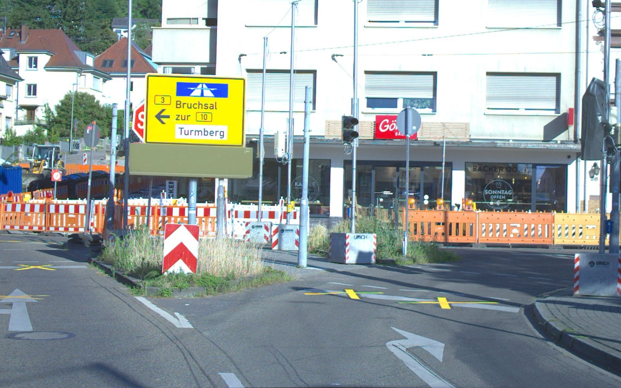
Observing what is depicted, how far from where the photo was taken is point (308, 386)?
356 inches

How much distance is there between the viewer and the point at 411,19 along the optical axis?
38794 millimetres

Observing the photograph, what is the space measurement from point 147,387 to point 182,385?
284 millimetres

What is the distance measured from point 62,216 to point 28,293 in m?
19.5

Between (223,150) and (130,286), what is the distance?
2.82m

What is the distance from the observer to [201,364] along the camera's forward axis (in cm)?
995

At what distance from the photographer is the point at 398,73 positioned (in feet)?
127

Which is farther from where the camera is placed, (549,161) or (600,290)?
(549,161)

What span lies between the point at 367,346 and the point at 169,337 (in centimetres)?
210

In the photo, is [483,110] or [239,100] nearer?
[239,100]

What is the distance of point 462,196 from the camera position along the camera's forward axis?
38.3 m

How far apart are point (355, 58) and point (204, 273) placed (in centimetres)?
2339

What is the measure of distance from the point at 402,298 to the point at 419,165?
73.2 ft

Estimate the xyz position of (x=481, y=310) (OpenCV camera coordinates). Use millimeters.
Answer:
(2358, 1629, 15066)

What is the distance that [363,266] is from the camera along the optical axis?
2243cm

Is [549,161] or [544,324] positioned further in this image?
[549,161]

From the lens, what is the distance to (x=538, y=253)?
28.4 metres

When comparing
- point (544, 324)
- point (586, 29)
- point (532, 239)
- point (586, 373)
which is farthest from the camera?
point (586, 29)

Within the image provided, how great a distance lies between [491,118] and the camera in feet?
125

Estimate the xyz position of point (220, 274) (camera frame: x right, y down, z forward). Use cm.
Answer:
(-137, 130, 1716)

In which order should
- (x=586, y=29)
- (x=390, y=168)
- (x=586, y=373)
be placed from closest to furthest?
(x=586, y=373) → (x=586, y=29) → (x=390, y=168)

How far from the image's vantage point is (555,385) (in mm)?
9473

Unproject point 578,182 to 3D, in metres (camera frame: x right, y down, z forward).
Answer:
(9.18, -0.25, 37.71)
